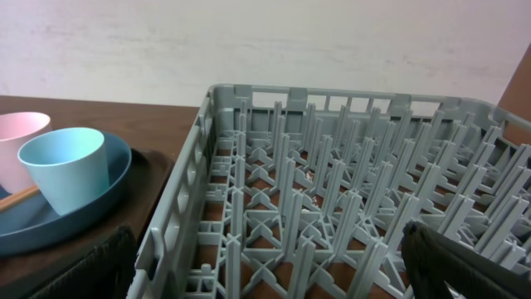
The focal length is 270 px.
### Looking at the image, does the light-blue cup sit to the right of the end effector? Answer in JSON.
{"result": false}

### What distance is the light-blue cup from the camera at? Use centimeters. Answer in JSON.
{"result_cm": 27.1}

